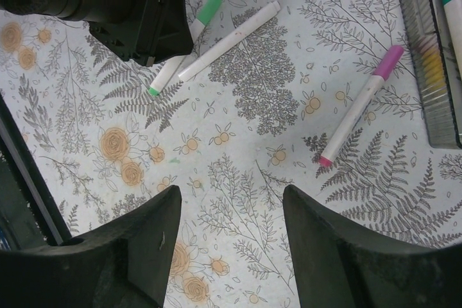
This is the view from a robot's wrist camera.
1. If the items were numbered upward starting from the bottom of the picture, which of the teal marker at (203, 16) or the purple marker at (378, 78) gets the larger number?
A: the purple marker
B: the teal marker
B
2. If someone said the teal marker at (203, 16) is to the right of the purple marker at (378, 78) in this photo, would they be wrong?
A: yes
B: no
A
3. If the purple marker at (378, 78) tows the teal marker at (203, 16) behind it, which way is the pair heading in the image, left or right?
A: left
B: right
B
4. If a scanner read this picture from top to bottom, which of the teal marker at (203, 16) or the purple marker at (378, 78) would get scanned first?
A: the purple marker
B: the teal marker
B
